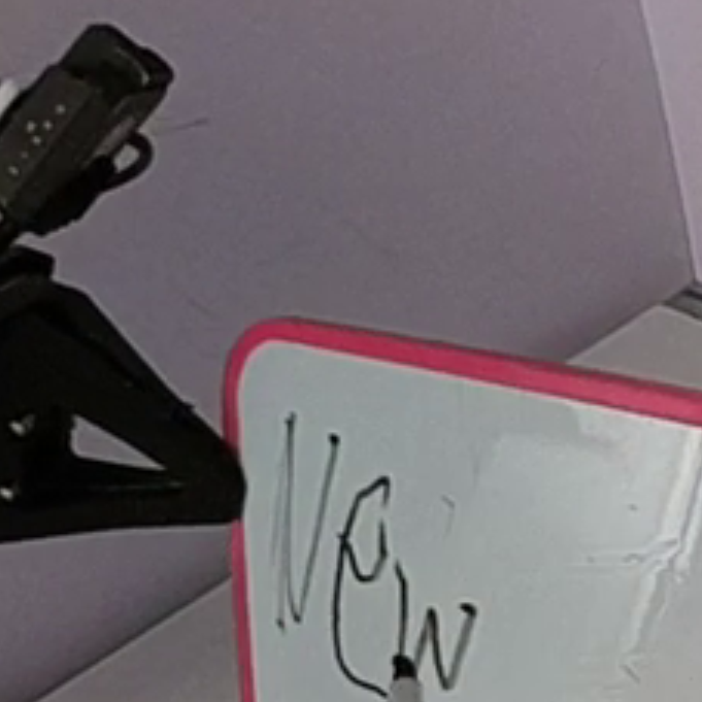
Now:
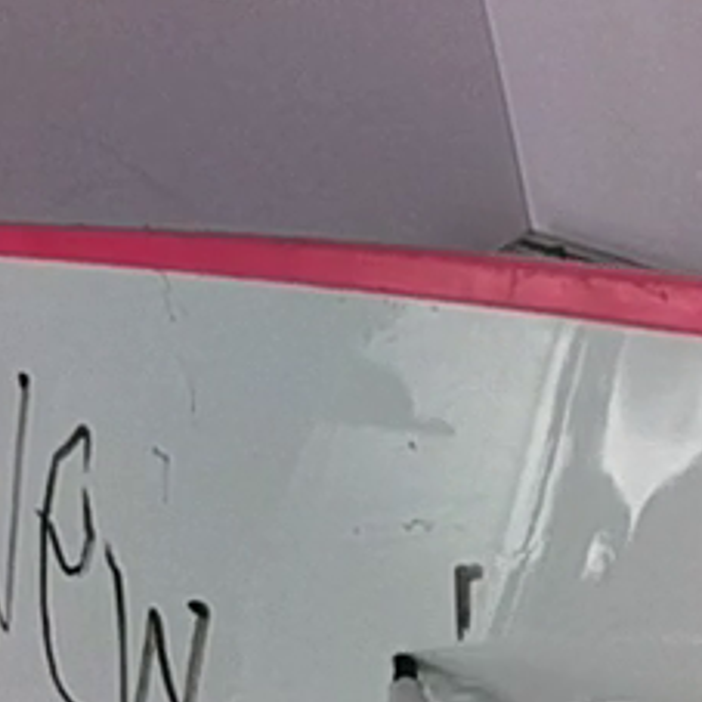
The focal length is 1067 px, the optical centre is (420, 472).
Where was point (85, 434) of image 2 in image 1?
[385, 481]
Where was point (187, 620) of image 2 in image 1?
[458, 617]
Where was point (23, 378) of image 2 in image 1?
[333, 438]
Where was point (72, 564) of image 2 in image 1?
[365, 574]
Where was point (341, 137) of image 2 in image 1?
[529, 200]
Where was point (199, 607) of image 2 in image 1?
[469, 608]
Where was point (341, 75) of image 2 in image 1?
[530, 144]
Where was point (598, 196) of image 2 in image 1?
out of view
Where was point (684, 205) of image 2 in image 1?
out of view
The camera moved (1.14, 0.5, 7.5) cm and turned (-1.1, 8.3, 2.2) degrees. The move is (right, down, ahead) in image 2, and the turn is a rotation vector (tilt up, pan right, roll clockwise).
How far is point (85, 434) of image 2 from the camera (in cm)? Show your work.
Same point in image 1: (385, 481)
Lens distortion: too large to triangulate
Estimated depth ≈ 17.8 cm
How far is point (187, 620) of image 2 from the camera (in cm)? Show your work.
Same point in image 1: (458, 617)
Lens distortion: small
Without the rotation = (458, 617) rotated by (1.1, -8.3, -2.2) degrees = (308, 598)
Disparity in x = 308 − 187 = 121 px
Pixels from centre = 308 − 420 = -112 px
Depth = (focal length × move right − pixels from centre × move ahead) / disparity = (1067 × 1.14 − (-112) × 7.5) / 121 = (1216.38 − (-840)) / 121 = 2056.38 / 121 = 17.0 cm
